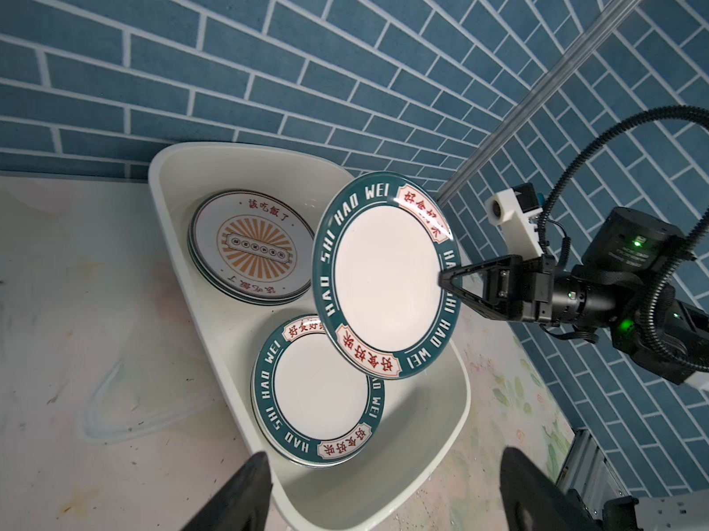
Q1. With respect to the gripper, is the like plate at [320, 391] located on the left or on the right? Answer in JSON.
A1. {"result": "left"}

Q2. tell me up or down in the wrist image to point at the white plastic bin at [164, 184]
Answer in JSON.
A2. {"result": "up"}

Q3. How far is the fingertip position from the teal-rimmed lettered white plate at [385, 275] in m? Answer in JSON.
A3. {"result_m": 0.205}

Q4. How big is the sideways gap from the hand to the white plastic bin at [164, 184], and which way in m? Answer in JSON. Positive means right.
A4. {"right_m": -0.252}

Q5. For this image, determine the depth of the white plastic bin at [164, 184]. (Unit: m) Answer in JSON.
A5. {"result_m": 0.348}

